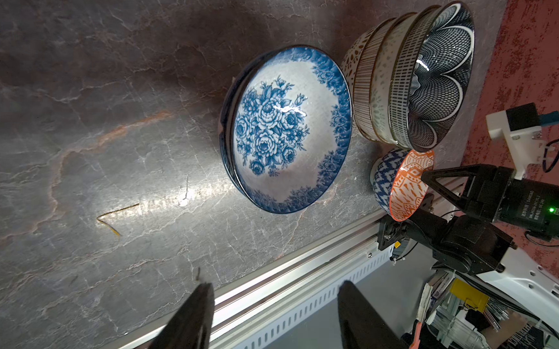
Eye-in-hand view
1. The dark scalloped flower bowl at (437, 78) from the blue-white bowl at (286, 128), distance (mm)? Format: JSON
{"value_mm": 170}
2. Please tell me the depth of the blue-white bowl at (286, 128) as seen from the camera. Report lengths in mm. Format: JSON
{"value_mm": 210}
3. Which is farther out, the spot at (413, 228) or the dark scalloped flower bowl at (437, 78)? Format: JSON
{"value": "spot at (413, 228)"}
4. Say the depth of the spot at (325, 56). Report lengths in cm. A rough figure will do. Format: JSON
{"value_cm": 15}
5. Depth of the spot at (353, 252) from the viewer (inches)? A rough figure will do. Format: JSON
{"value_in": 16}
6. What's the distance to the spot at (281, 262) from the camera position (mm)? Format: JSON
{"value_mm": 302}
